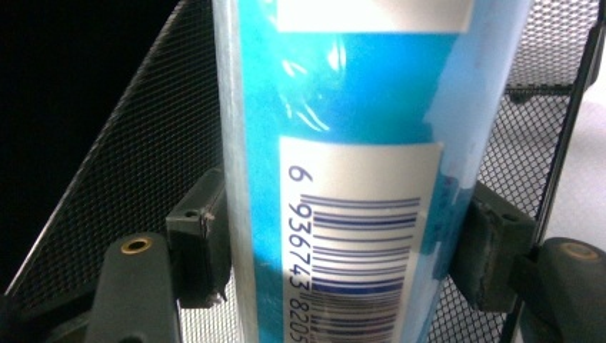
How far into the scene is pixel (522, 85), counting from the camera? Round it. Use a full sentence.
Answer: From the lens, pixel (522, 85) is about 18 centimeters away.
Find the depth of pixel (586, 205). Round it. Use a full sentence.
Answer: From the lens, pixel (586, 205) is about 16 centimeters away.
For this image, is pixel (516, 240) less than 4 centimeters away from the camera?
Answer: no
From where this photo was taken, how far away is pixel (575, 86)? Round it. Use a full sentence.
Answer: Seen from the camera, pixel (575, 86) lies at a depth of 13 centimeters.
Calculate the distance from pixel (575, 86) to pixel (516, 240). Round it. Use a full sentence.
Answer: The vector from pixel (575, 86) to pixel (516, 240) has a length of 10 centimeters.
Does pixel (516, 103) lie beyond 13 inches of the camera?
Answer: no
